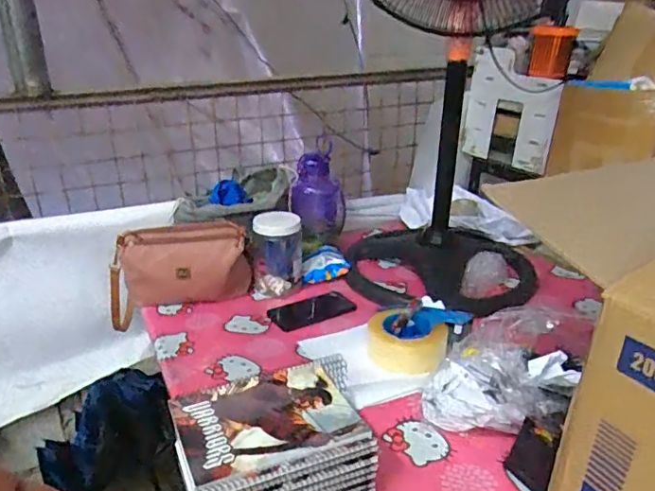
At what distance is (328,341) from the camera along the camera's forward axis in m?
0.909

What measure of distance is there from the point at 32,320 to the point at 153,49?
82.1cm

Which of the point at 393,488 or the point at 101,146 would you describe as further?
the point at 101,146

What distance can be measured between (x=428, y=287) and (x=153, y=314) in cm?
57.7

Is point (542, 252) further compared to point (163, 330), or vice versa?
point (542, 252)

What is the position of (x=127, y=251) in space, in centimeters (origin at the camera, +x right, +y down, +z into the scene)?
(-37.0, 1.1, 96.2)

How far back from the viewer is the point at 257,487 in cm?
52.7

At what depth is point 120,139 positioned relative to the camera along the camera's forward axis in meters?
1.080

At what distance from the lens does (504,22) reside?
2.872ft

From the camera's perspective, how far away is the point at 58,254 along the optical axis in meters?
1.082

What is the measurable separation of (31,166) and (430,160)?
0.978 metres

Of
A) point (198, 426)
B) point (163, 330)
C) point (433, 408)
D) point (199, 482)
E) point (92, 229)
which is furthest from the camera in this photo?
point (92, 229)

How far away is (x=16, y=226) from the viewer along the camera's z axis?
1032 millimetres

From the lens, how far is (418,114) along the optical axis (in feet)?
4.503

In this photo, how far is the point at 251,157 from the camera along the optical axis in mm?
1295

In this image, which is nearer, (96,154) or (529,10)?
(529,10)

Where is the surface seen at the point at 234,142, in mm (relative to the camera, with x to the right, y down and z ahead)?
(-222, -243, 1263)

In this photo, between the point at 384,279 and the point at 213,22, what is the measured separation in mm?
970

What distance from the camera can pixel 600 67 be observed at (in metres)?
1.183

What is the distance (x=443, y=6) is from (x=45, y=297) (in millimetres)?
948

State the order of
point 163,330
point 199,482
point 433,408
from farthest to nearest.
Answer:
point 163,330 > point 433,408 > point 199,482

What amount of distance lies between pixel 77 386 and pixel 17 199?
1.353 feet

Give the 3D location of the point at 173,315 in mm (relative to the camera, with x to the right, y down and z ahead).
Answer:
(-295, 134, 996)
